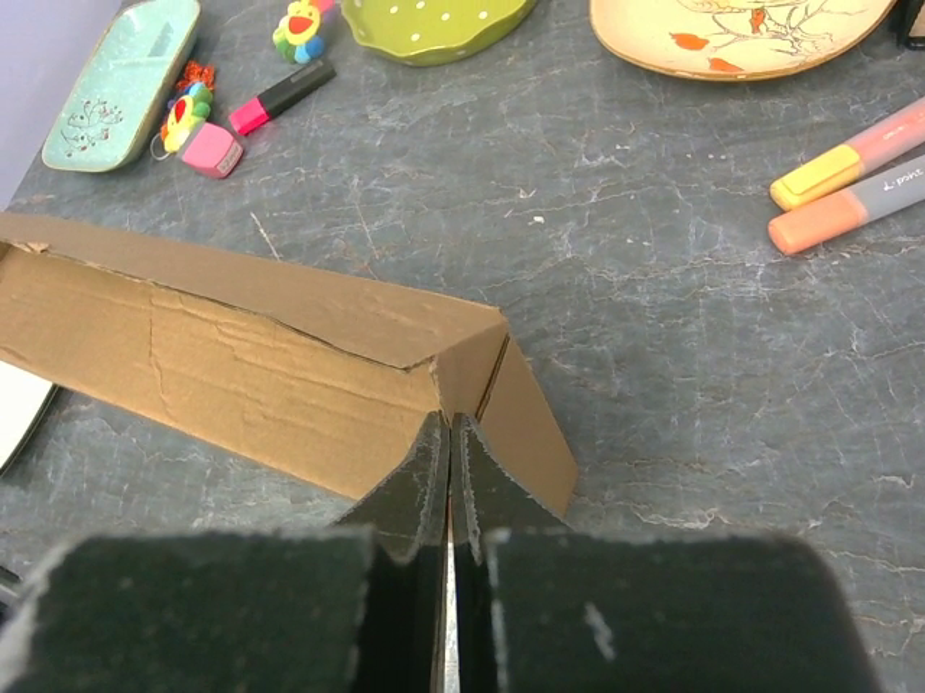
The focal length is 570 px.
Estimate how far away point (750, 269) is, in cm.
33.0
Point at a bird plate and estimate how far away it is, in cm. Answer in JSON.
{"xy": [695, 39], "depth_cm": 38.4}
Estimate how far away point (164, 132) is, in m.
0.54
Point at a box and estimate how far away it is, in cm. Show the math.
Pixel: (310, 371)
Edge pixels: (264, 462), (303, 268)
Span in the image = sqrt((303 - 264)^2 + (462 - 268)^2) = 198 px
Physical span ≈ 6.7 cm
Distance from the camera = focal length * physical span / span in the image = 570 * 6.7 / 198 = 19.3 cm
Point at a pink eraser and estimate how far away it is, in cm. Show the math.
Pixel: (210, 152)
Edge pixels: (198, 172), (226, 130)
Span in the image = sqrt((226 - 198)^2 + (172 - 130)^2) = 50 px
Physical span ≈ 4.5 cm
Distance from the camera = focal length * physical span / span in the image = 570 * 4.5 / 50 = 51.3 cm
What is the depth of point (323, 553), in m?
0.03
